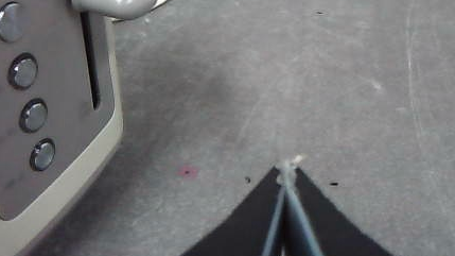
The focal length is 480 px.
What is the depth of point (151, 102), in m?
0.340
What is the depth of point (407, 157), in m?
0.319
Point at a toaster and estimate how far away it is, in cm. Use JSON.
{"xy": [36, 117], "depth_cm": 19.4}
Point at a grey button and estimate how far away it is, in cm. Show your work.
Location: (44, 151)
Opposite edges: (42, 140), (42, 170)
Apparent size = 170 − 140 = 30 px
Real size ≈ 1.3 cm
Depth = focal length × real size / apparent size = 480 × 1.3 / 30 = 20.8 cm
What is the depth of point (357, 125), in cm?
34.1
